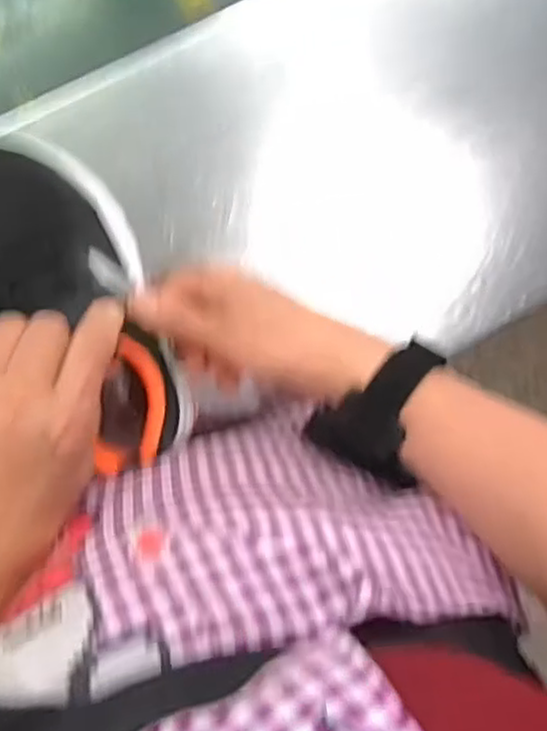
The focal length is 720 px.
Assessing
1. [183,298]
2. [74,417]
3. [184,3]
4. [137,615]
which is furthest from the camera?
[184,3]

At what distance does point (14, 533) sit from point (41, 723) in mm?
73

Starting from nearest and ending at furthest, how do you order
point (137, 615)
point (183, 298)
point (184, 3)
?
1. point (137, 615)
2. point (183, 298)
3. point (184, 3)

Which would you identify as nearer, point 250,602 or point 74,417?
point 250,602

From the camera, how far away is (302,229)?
4.396ft

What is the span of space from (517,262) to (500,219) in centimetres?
8.4

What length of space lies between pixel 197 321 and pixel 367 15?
0.951 meters

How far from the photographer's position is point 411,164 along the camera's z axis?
1268 millimetres

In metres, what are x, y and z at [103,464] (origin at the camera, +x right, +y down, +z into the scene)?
(-0.087, 0.048, 0.378)

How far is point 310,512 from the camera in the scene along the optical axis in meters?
0.325

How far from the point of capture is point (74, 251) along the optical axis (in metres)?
0.380

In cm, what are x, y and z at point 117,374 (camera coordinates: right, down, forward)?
(-9.3, 0.3, 43.2)

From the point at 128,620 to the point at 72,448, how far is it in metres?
0.076

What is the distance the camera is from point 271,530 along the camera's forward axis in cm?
31.7

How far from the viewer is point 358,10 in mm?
1130

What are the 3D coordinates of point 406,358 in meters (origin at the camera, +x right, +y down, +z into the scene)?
(0.067, -0.005, 0.366)

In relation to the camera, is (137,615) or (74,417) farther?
(74,417)

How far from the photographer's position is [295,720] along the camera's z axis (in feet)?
0.670

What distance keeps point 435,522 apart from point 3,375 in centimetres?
20.9

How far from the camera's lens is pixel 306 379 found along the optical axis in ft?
1.202

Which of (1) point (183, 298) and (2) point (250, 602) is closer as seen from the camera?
(2) point (250, 602)

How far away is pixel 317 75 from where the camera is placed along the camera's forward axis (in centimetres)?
121.7
